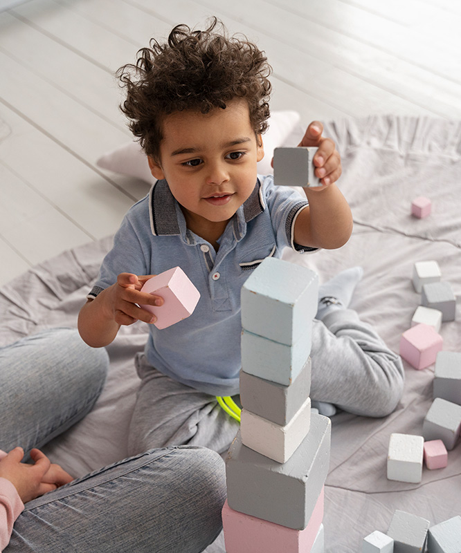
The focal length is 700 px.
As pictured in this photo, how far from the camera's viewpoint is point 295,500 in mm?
868

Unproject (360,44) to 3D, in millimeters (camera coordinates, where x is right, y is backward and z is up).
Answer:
(467, -2512, 835)

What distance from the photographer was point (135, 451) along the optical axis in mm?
1216

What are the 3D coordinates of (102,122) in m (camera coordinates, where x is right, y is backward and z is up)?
(-0.42, -2.29, 0.51)

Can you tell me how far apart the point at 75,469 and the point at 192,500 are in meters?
0.32

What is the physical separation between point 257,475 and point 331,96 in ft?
5.47

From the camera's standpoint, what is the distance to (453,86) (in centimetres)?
225

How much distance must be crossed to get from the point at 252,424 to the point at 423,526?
39 cm

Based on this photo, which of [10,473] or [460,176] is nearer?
[10,473]

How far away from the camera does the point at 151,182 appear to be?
193 cm

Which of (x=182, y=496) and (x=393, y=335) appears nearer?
(x=182, y=496)

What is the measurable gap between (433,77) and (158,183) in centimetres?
152

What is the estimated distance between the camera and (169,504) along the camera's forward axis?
3.42ft

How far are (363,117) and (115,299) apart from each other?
1.38 m

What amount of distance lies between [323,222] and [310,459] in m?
0.32

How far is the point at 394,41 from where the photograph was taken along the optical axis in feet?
8.21

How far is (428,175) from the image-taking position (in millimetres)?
1827

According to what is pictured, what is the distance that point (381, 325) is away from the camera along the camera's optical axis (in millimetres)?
1483

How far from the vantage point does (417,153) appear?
189 centimetres

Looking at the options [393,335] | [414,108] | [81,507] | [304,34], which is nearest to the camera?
[81,507]

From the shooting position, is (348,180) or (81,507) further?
(348,180)

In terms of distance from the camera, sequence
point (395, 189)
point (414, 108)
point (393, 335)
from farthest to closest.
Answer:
point (414, 108), point (395, 189), point (393, 335)

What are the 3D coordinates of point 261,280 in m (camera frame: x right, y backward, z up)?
(0.03, -0.74, 0.00)
